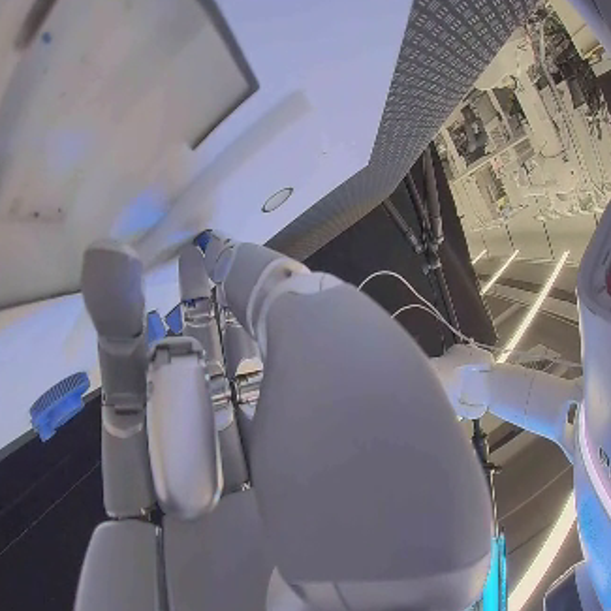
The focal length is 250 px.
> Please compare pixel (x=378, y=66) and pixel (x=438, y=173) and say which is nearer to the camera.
I'd say pixel (x=378, y=66).
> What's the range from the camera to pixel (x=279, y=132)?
Looks like 3.8 inches.
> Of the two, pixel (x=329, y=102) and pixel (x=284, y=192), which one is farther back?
Pixel (x=284, y=192) is farther.
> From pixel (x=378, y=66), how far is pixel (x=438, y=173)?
Just about 57.9 inches.
